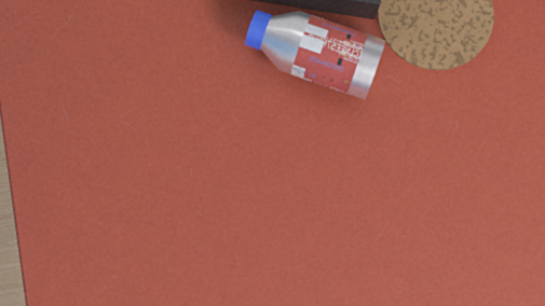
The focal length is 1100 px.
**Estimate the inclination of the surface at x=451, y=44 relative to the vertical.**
~90 deg

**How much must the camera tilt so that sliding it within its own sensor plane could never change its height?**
~12 deg

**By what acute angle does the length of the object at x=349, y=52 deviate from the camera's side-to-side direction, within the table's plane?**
~19 deg

